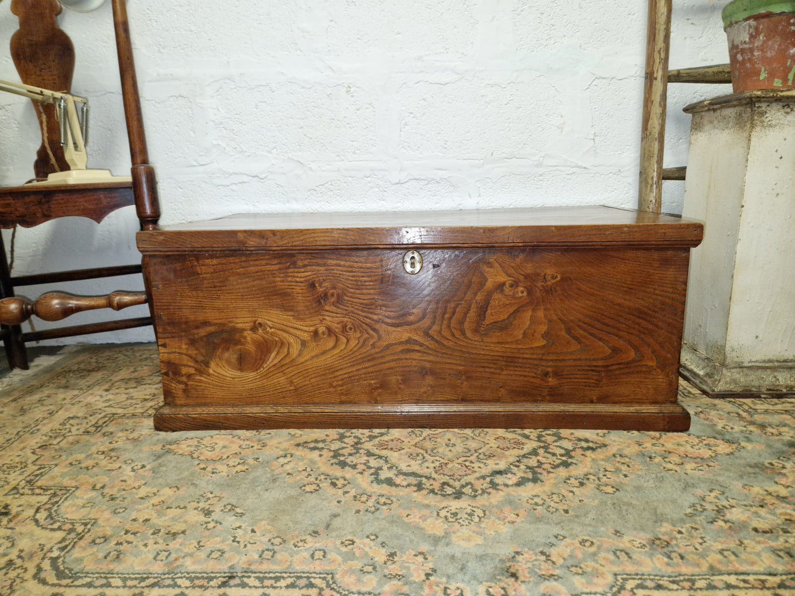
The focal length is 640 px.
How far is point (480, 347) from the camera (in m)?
1.10
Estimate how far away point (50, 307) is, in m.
1.24
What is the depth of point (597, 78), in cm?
147.4
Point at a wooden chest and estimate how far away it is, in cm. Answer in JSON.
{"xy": [420, 318], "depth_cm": 109.4}
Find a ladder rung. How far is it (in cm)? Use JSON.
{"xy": [701, 75], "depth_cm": 135.9}
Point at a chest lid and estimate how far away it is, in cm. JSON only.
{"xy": [428, 230], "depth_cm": 105.2}
